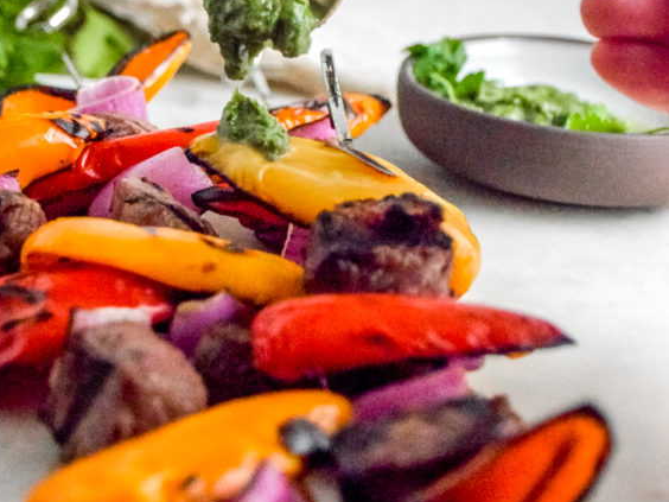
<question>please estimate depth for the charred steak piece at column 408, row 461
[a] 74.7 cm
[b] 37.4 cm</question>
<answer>[b] 37.4 cm</answer>
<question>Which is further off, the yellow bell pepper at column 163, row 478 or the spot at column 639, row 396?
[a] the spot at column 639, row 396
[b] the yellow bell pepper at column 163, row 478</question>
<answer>[a] the spot at column 639, row 396</answer>
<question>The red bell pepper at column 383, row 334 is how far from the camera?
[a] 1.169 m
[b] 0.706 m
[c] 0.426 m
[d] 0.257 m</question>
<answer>[c] 0.426 m</answer>
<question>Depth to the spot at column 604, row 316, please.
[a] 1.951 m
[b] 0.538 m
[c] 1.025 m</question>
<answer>[b] 0.538 m</answer>
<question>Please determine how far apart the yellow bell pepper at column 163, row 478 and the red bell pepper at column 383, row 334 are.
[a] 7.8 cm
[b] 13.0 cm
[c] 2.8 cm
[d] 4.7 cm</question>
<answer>[a] 7.8 cm</answer>
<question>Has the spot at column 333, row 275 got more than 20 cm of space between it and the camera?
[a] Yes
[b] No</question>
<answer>[a] Yes</answer>
